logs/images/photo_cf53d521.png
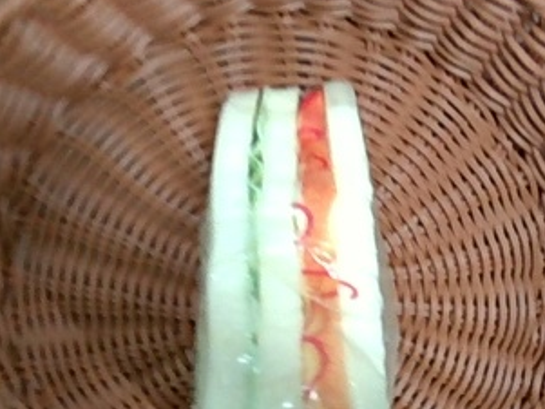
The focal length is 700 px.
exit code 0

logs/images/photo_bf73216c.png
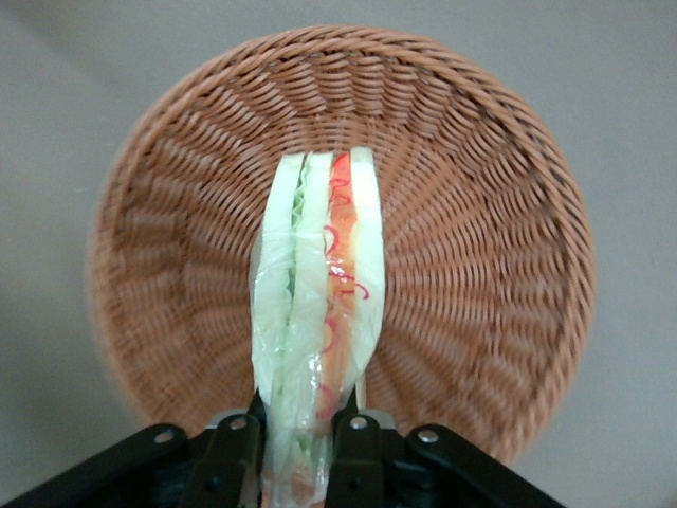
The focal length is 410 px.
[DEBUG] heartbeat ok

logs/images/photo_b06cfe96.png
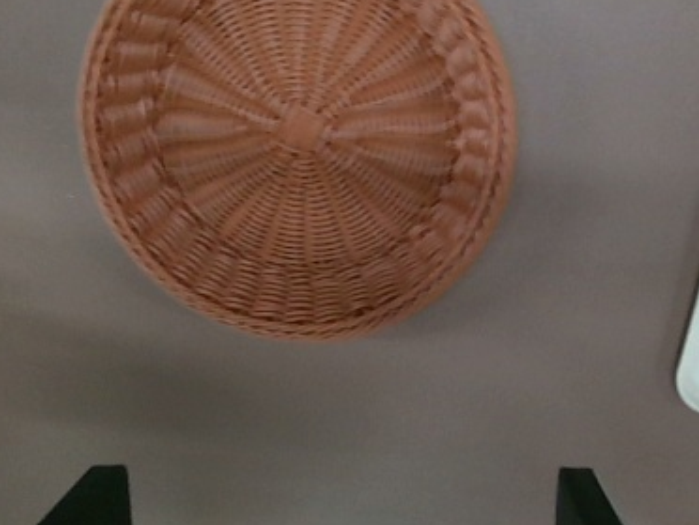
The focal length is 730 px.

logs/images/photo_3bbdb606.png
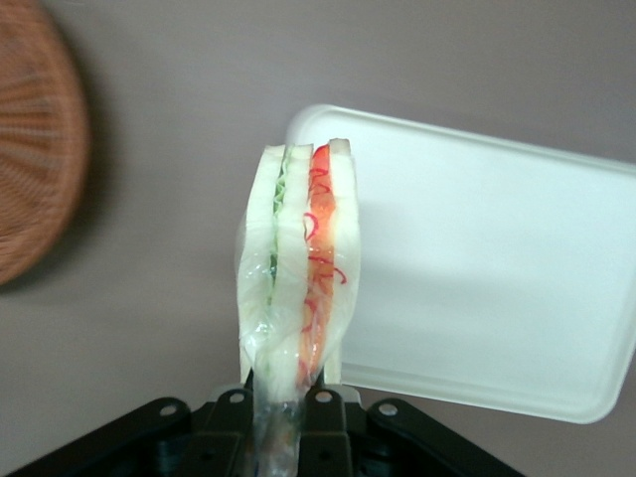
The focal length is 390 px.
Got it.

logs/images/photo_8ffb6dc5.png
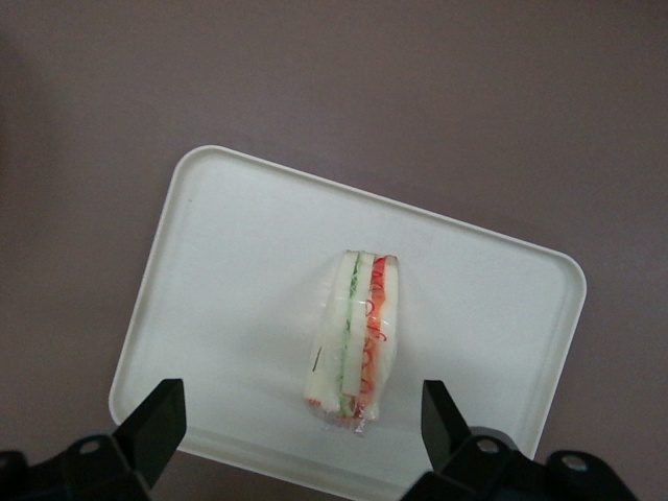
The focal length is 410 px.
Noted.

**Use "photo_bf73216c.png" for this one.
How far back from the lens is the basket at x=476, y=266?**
That's 27.1 cm.

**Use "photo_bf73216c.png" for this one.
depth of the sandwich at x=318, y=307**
I'd say 14.4 cm.

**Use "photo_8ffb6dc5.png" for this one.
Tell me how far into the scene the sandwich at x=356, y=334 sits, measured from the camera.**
31.3 cm, roughly.

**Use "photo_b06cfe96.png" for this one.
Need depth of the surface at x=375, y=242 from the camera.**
That's 54.6 cm.

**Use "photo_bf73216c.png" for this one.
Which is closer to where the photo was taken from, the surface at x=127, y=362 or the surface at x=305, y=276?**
The surface at x=305, y=276 is in front.

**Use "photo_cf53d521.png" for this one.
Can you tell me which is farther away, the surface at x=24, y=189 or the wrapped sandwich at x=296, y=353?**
The surface at x=24, y=189 sits farther back.

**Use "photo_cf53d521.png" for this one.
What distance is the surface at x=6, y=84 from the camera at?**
It's about 24.3 cm away.

